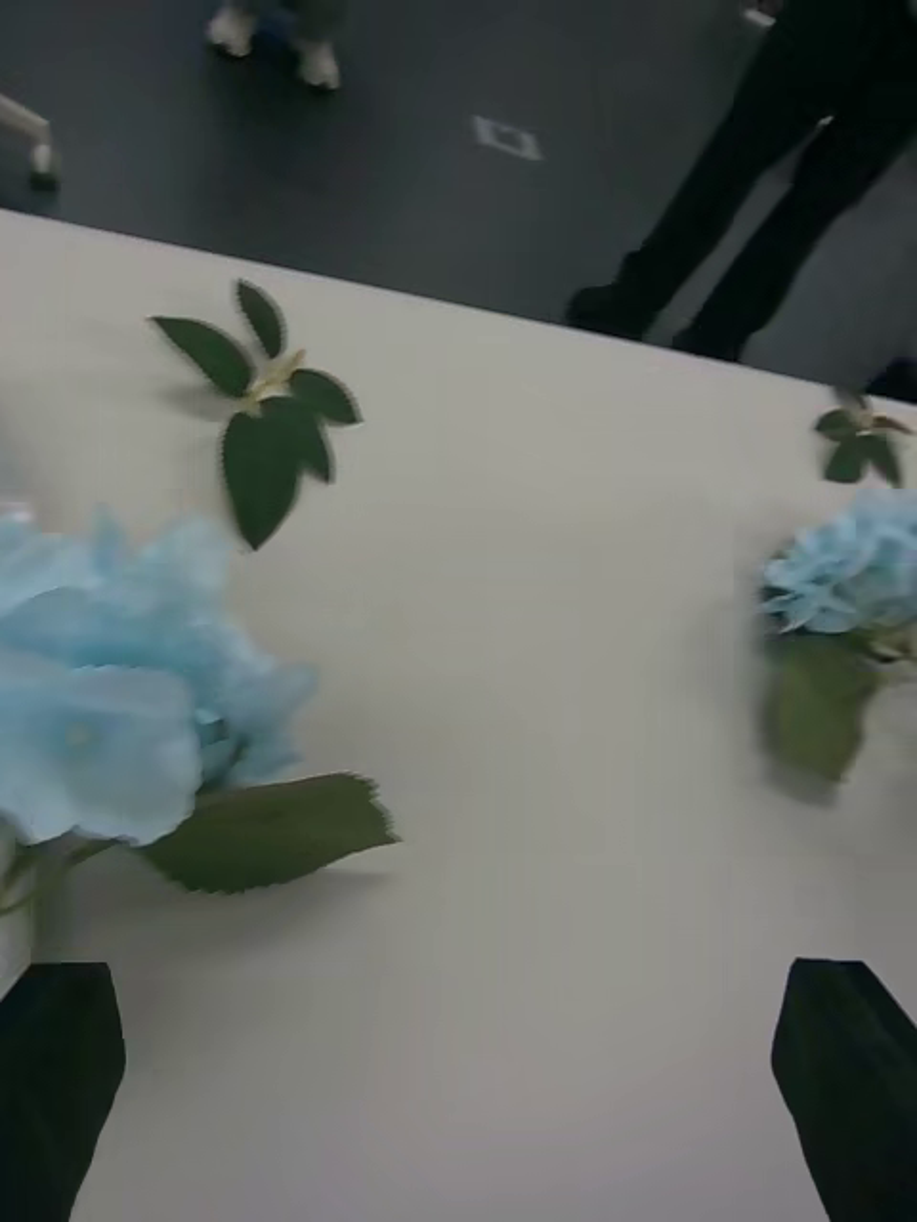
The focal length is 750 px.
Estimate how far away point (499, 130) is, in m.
2.320
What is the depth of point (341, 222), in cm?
177.4
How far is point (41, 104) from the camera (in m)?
1.565
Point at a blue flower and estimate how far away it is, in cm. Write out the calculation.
Pixel: (870, 562)
Edges: (840, 516), (840, 632)
Apparent size = 632 - 516 = 116 px
Physical size ≈ 7.5 cm
Depth = focal length · physical size / apparent size = 750 · 7.5 / 116 = 48.5 cm
